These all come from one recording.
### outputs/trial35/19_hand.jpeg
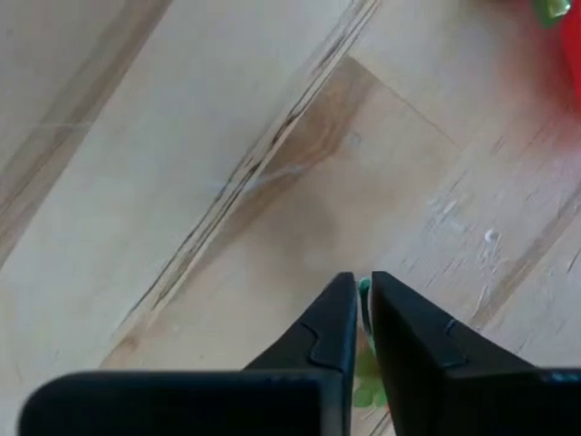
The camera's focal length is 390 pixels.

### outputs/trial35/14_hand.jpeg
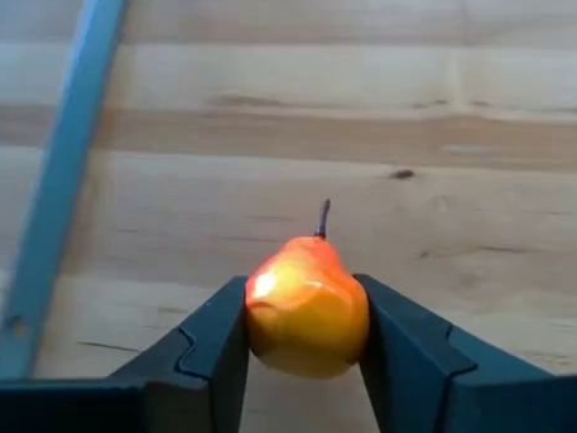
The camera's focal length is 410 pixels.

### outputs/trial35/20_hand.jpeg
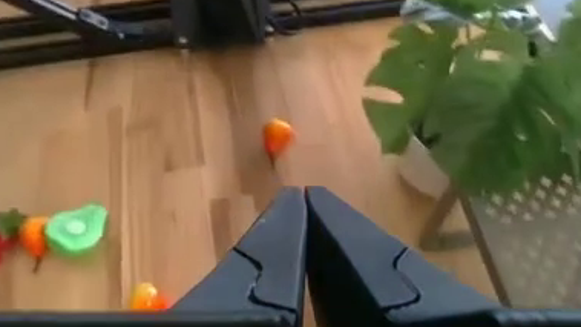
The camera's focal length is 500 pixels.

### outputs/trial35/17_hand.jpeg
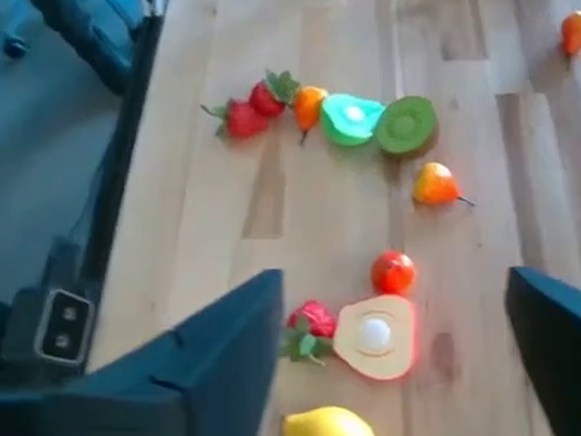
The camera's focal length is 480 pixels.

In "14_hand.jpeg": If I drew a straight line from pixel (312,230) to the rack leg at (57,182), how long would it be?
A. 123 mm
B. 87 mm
B.
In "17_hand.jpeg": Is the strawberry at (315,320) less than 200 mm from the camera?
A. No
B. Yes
A.
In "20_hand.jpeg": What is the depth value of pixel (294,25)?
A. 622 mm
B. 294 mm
A.
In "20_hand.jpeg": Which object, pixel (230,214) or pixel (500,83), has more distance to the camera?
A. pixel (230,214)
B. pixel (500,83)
A.
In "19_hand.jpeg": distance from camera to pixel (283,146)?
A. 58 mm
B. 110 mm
B.
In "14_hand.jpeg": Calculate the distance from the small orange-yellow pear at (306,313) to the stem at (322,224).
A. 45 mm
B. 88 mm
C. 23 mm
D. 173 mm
A.
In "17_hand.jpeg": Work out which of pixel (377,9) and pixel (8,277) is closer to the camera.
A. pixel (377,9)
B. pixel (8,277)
A.
